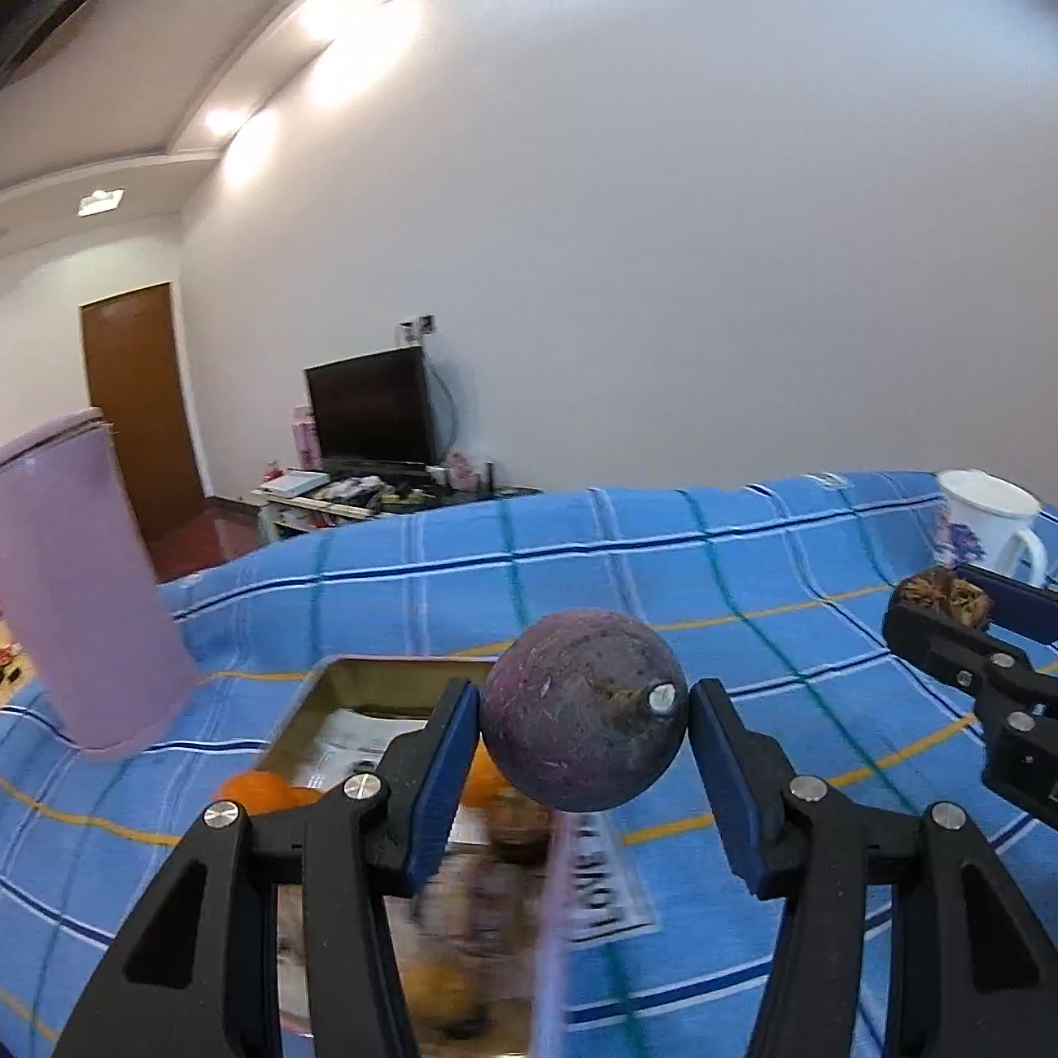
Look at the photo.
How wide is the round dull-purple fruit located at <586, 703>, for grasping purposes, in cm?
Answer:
4.5
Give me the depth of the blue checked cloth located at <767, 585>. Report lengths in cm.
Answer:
38.1
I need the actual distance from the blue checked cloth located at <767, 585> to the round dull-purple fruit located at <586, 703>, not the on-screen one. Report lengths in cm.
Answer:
31.8
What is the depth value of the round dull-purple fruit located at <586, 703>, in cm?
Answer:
9.9
